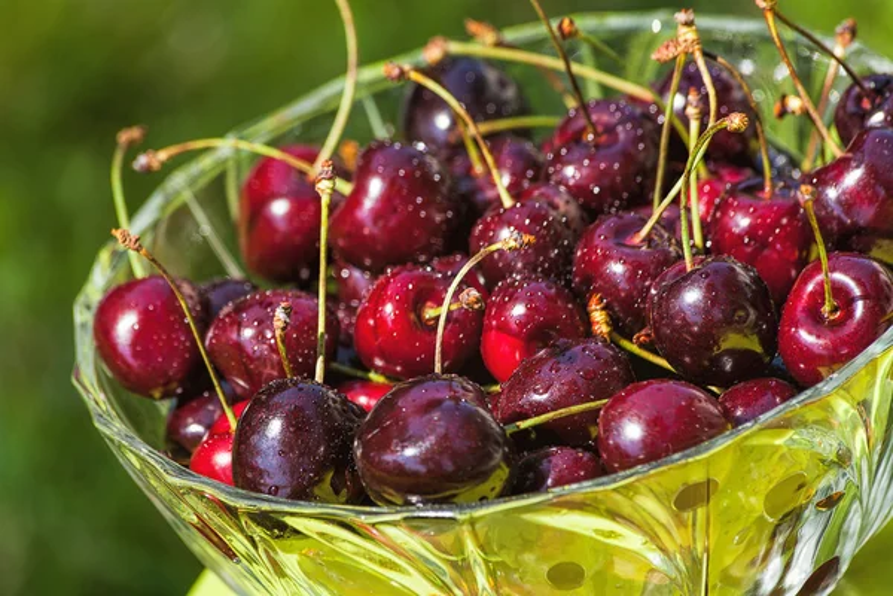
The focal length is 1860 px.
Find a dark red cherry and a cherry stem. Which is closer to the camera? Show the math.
Dark red cherry: at (432, 444), depth ≈ 27.1 cm
Cherry stem: at (554, 64), depth ≈ 37.2 cm
Compare the depths: 27.1 < 37.2
Closer: dark red cherry
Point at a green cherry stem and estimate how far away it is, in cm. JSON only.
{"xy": [189, 319], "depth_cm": 32.5}
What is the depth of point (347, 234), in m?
0.344
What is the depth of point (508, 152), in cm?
35.7
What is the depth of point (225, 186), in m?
0.394
